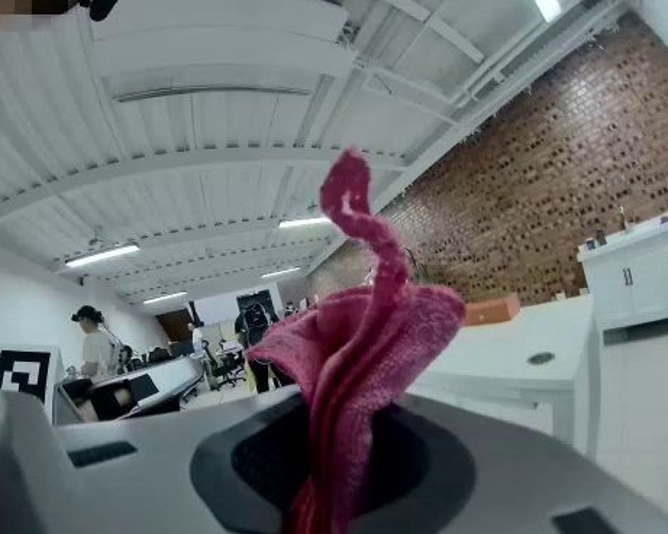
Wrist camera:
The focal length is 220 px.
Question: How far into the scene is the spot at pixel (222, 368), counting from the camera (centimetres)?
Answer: 425.9 centimetres

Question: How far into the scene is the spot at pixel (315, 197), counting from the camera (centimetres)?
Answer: 366.6 centimetres

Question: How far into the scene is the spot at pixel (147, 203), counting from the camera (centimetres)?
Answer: 224.3 centimetres

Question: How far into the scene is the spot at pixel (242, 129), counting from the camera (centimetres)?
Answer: 188.7 centimetres

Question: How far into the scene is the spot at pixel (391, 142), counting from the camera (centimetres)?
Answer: 275.0 centimetres

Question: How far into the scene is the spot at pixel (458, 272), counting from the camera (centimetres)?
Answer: 268.6 centimetres

